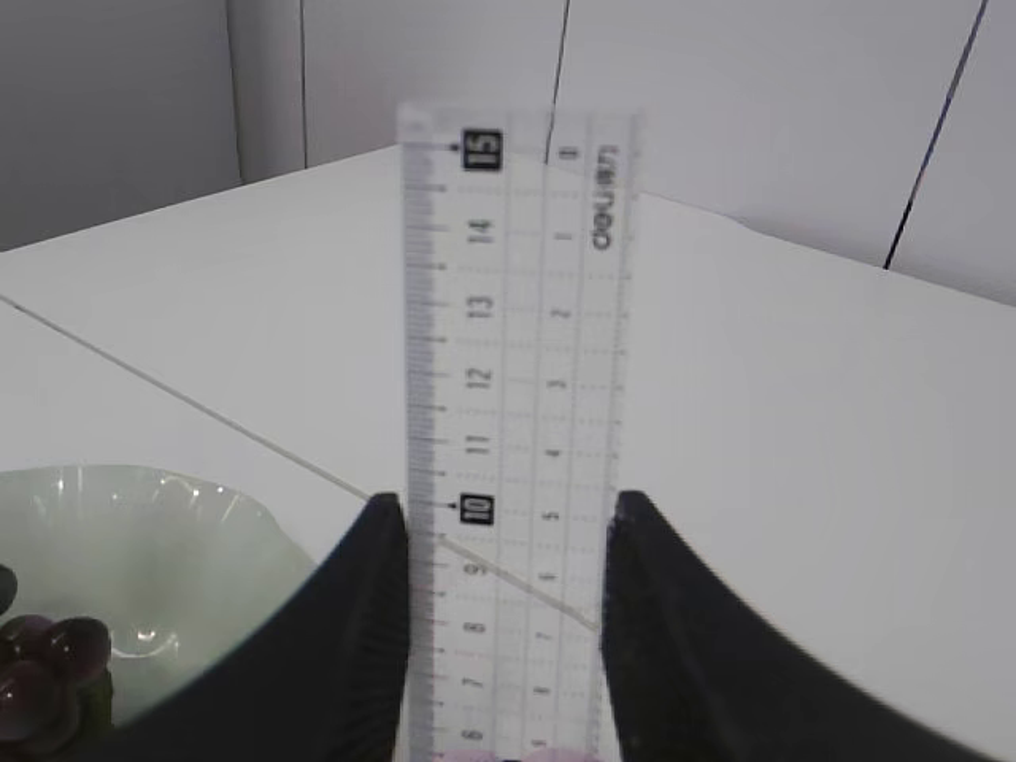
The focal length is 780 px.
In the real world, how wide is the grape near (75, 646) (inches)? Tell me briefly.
The grape near (75, 646): about 0.7 inches.

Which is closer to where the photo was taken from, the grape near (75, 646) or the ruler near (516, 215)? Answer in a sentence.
The ruler is closest.

